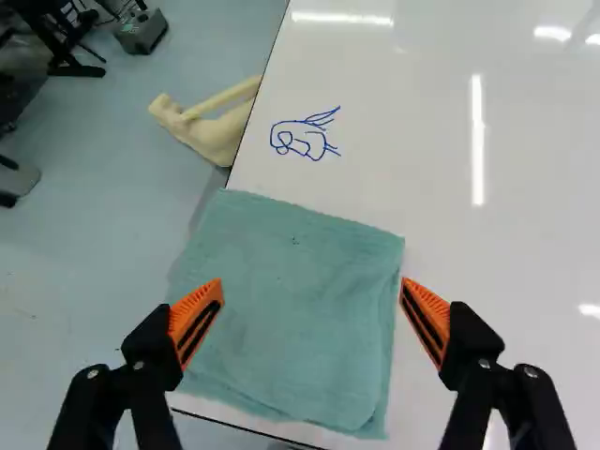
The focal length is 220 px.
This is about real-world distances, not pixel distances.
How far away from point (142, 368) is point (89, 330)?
135.3cm

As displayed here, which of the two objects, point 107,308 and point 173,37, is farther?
point 173,37

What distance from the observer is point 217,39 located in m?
1.631

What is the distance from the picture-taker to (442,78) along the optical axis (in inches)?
12.62

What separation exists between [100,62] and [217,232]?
2.551 m

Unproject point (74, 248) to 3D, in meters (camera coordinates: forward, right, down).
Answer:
(1.148, -1.235, 0.080)

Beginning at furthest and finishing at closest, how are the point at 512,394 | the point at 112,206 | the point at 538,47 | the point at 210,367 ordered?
the point at 112,206
the point at 538,47
the point at 210,367
the point at 512,394

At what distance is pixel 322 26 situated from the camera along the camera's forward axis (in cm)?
37.8

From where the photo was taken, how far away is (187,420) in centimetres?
83.4

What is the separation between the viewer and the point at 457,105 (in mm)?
301

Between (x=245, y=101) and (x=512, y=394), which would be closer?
(x=512, y=394)

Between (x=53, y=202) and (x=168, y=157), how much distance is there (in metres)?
0.721

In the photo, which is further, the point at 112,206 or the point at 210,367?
the point at 112,206

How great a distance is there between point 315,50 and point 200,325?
1.383ft

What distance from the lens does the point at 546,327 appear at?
201mm

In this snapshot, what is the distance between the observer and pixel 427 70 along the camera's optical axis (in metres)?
0.328

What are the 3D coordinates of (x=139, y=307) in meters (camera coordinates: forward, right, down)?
(1.020, -0.783, 0.342)

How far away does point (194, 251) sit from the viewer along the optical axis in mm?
241

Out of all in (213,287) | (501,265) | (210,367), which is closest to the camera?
(213,287)

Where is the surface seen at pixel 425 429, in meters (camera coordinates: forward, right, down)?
(0.177, 0.093, 0.158)

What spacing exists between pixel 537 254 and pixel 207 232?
349mm

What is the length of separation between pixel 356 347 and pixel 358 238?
104 millimetres

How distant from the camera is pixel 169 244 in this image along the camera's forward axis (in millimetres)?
1112
